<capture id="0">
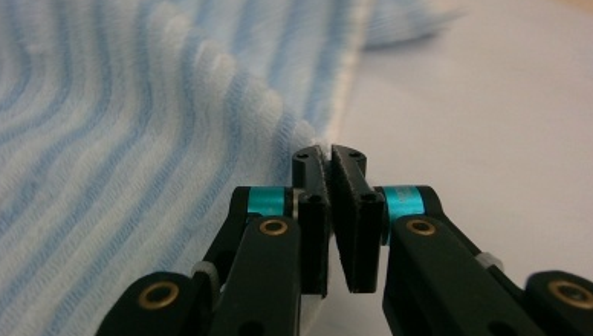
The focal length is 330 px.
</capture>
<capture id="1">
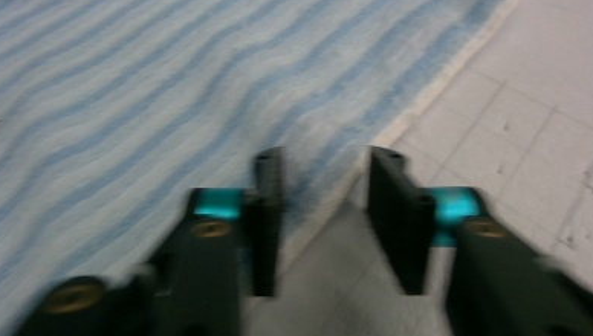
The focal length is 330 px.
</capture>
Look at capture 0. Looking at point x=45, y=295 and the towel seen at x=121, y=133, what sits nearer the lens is point x=45, y=295.
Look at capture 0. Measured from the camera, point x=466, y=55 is 15.9 cm away.
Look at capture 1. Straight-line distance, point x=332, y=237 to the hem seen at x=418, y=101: 6.4 cm.
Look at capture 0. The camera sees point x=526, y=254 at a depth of 11.7 cm.
